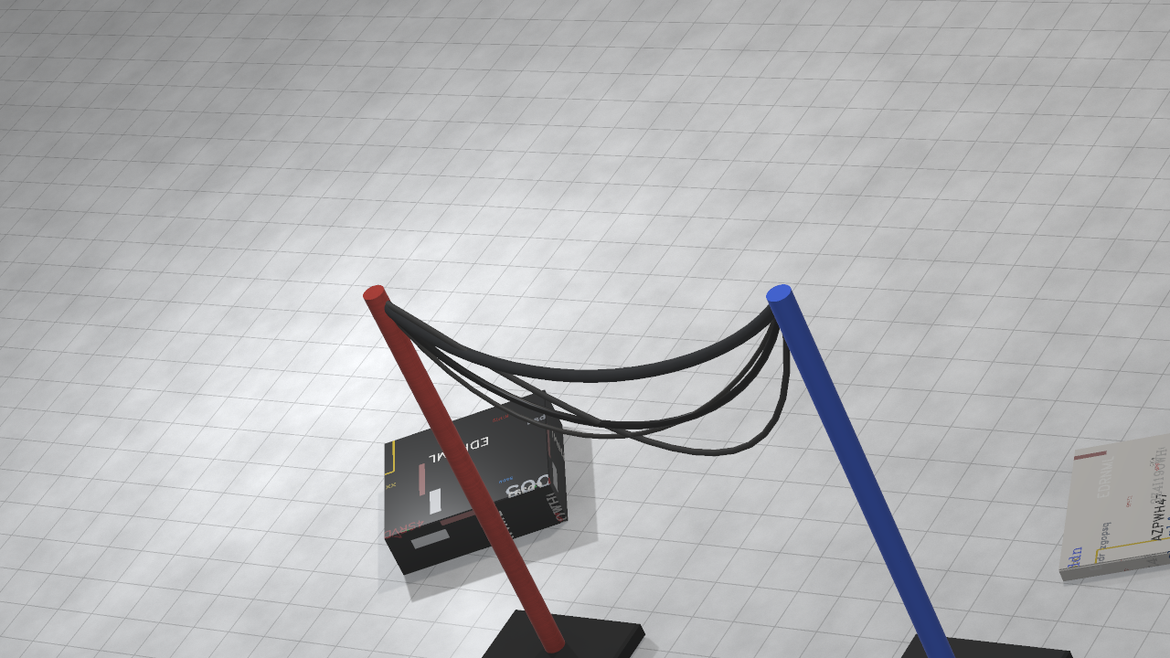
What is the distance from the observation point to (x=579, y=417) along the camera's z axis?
3.10 metres

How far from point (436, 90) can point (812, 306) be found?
61.5 centimetres

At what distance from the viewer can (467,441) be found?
351.4 cm

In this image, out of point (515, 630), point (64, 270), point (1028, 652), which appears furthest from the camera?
point (64, 270)

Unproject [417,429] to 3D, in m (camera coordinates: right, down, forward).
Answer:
(-0.138, 0.083, 3.628)

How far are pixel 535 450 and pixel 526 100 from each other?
0.58m

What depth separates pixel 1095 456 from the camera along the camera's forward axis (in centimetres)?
325.1

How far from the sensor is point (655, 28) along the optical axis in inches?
156.64

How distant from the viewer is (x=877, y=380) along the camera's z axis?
3443 millimetres

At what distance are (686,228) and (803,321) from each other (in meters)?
0.81

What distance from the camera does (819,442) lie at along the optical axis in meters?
3.41

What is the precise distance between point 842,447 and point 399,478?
0.64 metres

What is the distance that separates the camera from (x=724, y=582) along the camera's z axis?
3.32 metres

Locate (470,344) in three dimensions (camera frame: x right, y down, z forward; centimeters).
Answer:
(-9.6, 1.3, 369.5)

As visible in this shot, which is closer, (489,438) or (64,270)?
(489,438)

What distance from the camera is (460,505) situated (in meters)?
3.45

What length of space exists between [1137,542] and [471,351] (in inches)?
19.65

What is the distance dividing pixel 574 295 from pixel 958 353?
0.40m

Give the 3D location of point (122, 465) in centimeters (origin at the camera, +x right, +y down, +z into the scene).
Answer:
(-39.4, 11.6, 375.0)

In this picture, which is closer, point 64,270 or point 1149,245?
point 1149,245

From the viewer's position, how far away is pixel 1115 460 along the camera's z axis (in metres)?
3.24

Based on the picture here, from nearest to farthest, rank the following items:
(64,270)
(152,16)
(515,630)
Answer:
(515,630), (64,270), (152,16)

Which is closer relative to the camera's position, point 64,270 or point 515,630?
point 515,630
